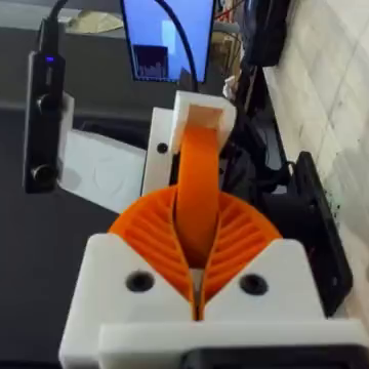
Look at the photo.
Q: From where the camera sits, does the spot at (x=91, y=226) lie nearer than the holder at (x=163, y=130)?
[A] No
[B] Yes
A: A
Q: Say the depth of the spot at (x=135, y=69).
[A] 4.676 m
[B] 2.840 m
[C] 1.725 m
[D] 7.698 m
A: C
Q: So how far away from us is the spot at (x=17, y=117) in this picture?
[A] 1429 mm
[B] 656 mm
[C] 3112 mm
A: C
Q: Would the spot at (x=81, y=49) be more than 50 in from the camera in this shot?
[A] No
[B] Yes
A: B
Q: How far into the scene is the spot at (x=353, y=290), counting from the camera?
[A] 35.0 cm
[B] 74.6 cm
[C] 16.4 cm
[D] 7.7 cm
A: A
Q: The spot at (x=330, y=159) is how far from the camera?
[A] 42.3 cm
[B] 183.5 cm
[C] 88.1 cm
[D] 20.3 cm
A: A
